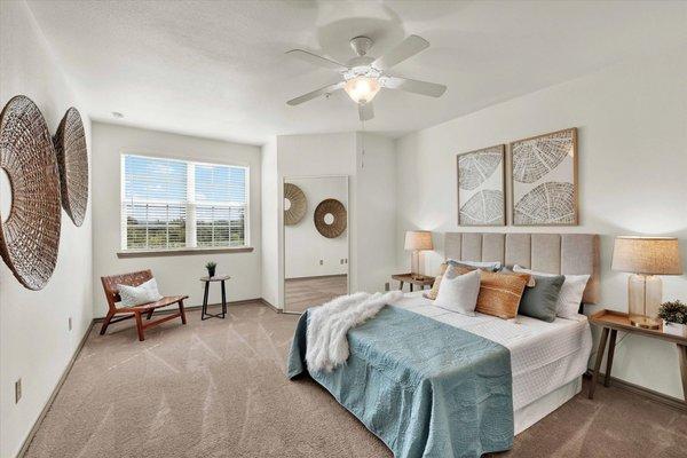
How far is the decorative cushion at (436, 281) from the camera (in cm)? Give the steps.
Endpoints: (450, 261), (426, 298)
Real size: about 43.7 cm
Size in pixels = sqrt((450 - 426)^2 + (298 - 261)^2) = 44 px
Focal length: about 330 px
Distance from the camera = focal length * real size / size in pixels = 330 * 43.7 / 44 = 327.8 cm
